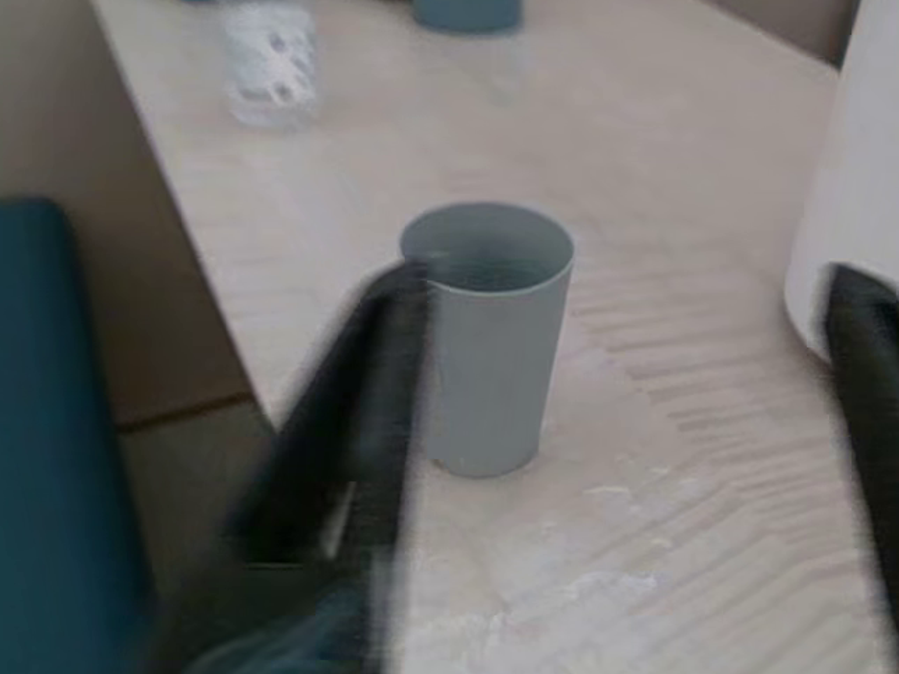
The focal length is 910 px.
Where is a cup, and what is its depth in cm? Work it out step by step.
Location: (499, 253)
Opposite edges: (481, 202), (514, 470)
Size in the image = sqrt((514 - 481)^2 + (470 - 202)^2) = 270 px
Real size: about 12.5 cm
Depth = focal length * real size / size in the image = 910 * 12.5 / 270 = 42.1 cm
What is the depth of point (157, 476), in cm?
131.7
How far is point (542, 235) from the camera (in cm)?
39.3
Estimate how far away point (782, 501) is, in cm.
43.0
